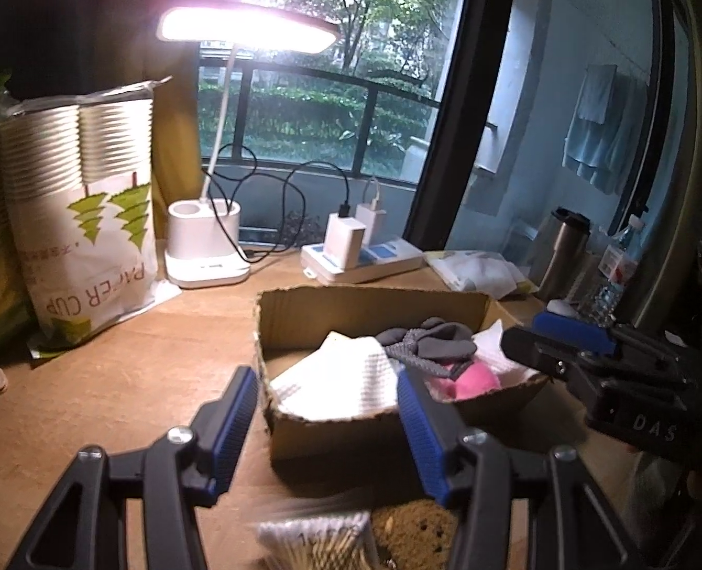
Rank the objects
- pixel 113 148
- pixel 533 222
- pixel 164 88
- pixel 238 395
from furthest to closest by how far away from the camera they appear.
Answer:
pixel 533 222 → pixel 164 88 → pixel 113 148 → pixel 238 395

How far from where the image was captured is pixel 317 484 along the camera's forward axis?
0.19 m

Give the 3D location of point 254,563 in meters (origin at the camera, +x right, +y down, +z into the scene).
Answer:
(-0.052, 0.164, 0.129)

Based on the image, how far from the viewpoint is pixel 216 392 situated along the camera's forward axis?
230mm

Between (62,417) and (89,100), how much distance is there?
0.813 ft

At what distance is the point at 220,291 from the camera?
1.123 ft

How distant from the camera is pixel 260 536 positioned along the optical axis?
0.423 ft

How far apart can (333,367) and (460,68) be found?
555 mm

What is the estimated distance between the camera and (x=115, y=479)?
0.179ft

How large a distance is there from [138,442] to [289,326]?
0.532ft

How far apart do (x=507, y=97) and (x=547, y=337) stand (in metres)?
2.42

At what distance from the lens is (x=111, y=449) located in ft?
0.51

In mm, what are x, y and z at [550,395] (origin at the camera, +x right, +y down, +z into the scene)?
(243, 129, 316)

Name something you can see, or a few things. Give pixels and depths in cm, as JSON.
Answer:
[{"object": "sponge", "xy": [418, 544], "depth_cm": 14.0}, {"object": "tabletop", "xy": [90, 402], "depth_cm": 17.6}, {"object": "cup bag", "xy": [90, 229], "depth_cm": 18.8}]

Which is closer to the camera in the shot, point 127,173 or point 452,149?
point 127,173

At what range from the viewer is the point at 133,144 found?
0.659 ft

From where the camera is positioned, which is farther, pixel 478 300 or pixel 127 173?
pixel 478 300

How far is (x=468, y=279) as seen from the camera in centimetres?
45.9
